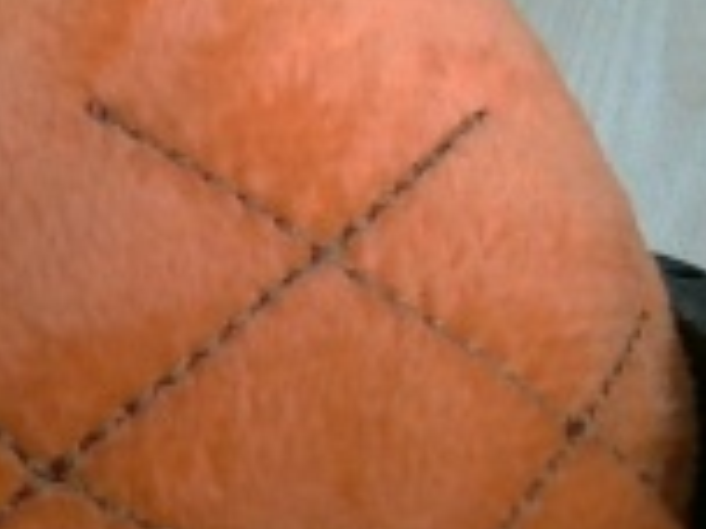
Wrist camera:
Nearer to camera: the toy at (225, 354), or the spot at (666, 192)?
the toy at (225, 354)

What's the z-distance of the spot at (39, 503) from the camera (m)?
0.061 meters

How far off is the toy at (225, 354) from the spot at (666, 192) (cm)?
12.6 centimeters

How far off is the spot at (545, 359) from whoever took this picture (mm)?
73 millimeters

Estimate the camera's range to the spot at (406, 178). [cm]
7.0 centimeters

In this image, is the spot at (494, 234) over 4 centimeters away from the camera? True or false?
true

